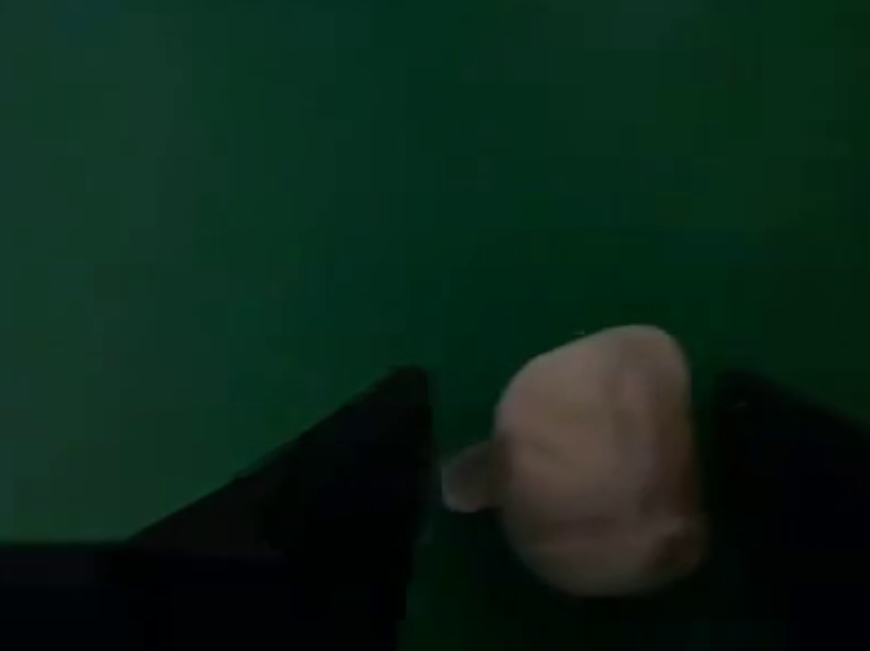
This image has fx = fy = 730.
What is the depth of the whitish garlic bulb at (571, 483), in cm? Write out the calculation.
Actual size ≈ 3.2 cm
Edge pixels: (555, 348), (586, 596)
Size in the image = √((586 − 555)² + (596 − 348)²) = 250 px
Distance from the camera = focal length × actual size ÷ size in the image = 730 × 3.2 ÷ 250 = 9.3 cm
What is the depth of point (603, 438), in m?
0.092
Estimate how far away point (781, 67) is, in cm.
14.3
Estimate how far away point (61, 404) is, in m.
0.135
